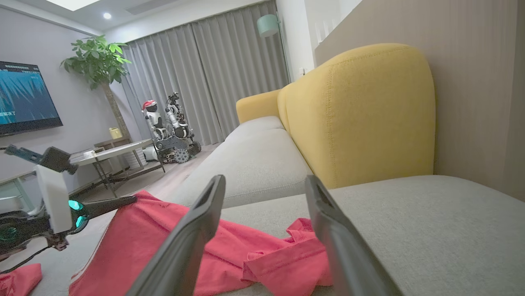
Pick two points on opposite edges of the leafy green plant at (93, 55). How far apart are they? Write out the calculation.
Actual size: about 60.8 cm
Edges: (89, 38), (101, 84)
Size in the image = sqrt((101 - 89)^2 + (84 - 38)^2) = 48 px
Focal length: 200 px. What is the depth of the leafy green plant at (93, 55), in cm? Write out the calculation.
Depth = focal length * actual size / size in the image = 200 * 60.8 / 48 = 253.3 cm
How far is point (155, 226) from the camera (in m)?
0.328
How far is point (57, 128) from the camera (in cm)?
231.3
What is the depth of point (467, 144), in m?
0.459
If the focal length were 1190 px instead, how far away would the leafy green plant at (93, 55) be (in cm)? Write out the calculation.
Depth = focal length * actual size / size in the image = 1190 * 60.8 / 48 = 1507.3 cm
